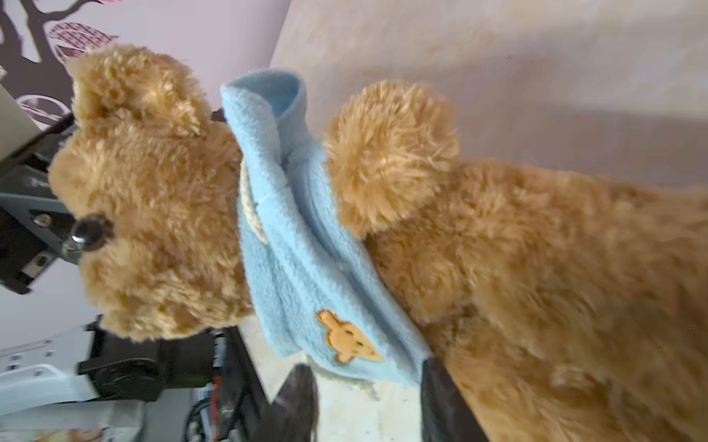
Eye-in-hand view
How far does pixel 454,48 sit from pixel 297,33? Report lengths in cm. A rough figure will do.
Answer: It's about 39 centimeters.
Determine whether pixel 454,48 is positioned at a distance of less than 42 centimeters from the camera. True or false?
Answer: true
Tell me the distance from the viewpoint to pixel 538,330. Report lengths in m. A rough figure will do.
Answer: The depth is 0.11 meters.
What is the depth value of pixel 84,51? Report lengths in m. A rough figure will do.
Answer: It's 0.58 meters away.
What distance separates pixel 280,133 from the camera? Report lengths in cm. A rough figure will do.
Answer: Pixel 280,133 sits about 13 centimeters away.
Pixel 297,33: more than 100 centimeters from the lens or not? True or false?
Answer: false
